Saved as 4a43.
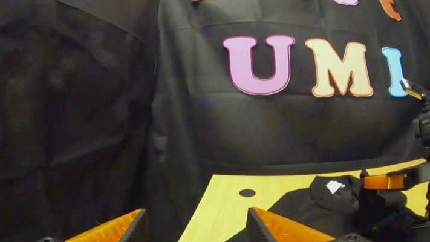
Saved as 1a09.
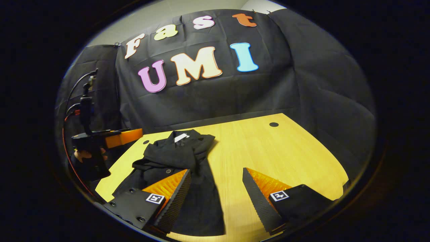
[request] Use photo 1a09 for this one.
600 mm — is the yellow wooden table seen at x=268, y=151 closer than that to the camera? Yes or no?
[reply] Yes.
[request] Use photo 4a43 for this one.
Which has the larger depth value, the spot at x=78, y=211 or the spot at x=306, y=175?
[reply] The spot at x=306, y=175.
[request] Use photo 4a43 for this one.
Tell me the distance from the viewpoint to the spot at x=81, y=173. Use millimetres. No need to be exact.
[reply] Roughly 325 mm.
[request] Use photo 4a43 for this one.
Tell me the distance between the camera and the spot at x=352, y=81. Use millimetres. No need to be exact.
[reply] Roughly 672 mm.
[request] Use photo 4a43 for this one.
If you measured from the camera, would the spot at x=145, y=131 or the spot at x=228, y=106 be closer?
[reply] The spot at x=145, y=131.
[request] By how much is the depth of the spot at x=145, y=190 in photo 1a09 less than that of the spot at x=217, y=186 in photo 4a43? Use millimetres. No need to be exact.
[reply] 492 mm.
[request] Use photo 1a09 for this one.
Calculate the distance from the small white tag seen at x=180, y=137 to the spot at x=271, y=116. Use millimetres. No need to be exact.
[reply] Roughly 609 mm.
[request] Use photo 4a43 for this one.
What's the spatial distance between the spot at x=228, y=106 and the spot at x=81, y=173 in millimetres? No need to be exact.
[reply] Roughly 625 mm.
